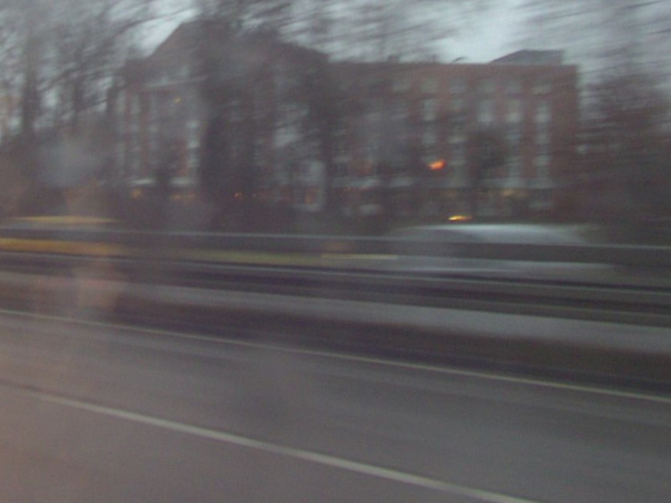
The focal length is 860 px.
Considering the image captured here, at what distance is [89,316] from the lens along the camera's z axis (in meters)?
11.7

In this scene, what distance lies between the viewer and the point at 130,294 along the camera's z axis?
12.6 metres

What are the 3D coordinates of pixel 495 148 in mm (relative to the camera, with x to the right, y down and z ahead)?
(6240, -4112, 37071)

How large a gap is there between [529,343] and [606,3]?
26.1 meters

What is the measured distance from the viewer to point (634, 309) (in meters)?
9.02

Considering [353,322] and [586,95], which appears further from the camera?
[586,95]

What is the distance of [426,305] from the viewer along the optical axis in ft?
33.3

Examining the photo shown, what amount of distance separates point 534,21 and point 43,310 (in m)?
27.0

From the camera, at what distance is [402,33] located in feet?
118

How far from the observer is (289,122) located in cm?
3483

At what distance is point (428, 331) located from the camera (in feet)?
35.5

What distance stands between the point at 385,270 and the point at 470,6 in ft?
83.4

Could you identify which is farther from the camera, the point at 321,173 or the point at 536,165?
the point at 321,173

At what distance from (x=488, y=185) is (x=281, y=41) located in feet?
33.2

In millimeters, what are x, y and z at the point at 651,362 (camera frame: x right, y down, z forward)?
(2909, 1007, 9263)

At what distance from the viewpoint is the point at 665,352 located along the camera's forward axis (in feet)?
30.8

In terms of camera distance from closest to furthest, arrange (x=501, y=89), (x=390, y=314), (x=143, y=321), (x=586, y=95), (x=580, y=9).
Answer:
(x=390, y=314) → (x=143, y=321) → (x=586, y=95) → (x=580, y=9) → (x=501, y=89)

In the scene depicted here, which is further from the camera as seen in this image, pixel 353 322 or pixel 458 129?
pixel 458 129

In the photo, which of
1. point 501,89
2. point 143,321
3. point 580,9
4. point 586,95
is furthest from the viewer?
point 501,89

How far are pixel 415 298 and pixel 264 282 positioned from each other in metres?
1.98

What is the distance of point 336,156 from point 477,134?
5.66m

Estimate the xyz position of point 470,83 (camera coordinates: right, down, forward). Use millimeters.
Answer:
(5381, -6804, 37504)

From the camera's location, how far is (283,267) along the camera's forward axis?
11.7 m
